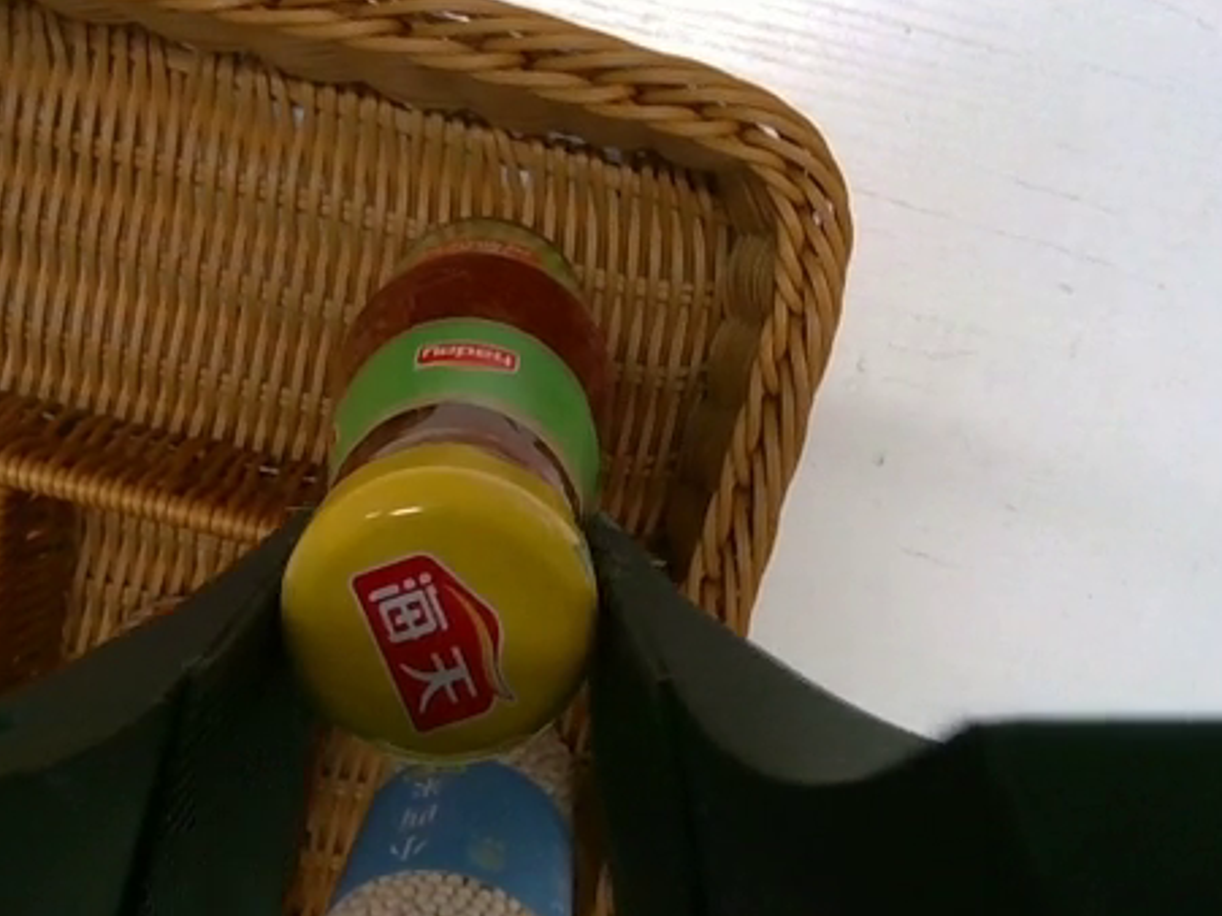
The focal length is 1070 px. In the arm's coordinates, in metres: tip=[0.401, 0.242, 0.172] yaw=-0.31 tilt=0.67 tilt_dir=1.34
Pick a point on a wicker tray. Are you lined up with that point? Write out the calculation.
Wicker tray: pixel (25, 201)
Spot straight below the gripper: (454, 532)
Error right in the picture: about -0.137 m
Error up in the picture: about 0.042 m
Picture right, in the arm's axes = (cos(yaw), sin(yaw)) = (cos(-0.31), sin(-0.31)) = (0.952, -0.305)
Picture up, in the arm's axes = (-sin(yaw), cos(yaw)) = (0.305, 0.952)
Move = error right * picture right + error up * picture up = -0.137 * (0.952, -0.305) + 0.042 * (0.305, 0.952) = (-0.118, 0.082) m
Target = tip + move = (0.401, 0.242) + (-0.118, 0.082) = (0.283, 0.324) m
Distance to move = sqrt((-0.118)^2 + 0.082^2) = 0.144 m
Lined up (within 0.02 m)? 0.144 >= 0.02, so no
